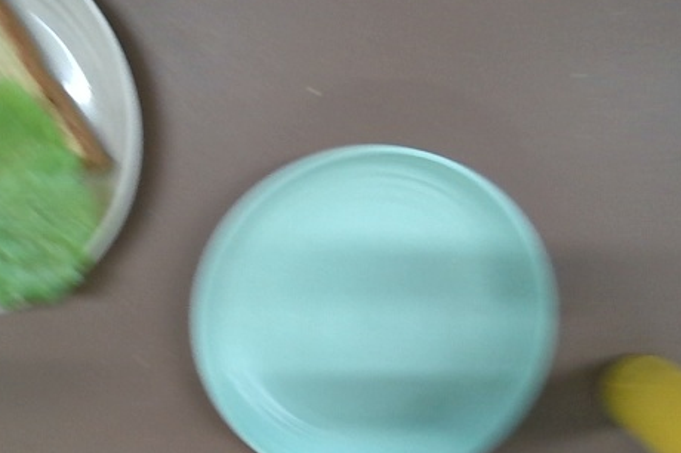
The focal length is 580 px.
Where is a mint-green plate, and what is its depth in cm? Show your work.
Location: (373, 295)
Edges: (191, 318), (555, 318)
Apparent size = 555 − 191 = 364 px
Physical size ≈ 20.4 cm
Depth = focal length × physical size ÷ apparent size = 580 × 20.4 ÷ 364 = 32.5 cm
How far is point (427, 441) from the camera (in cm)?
34.7
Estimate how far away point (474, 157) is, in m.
0.328
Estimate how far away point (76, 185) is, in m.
0.295
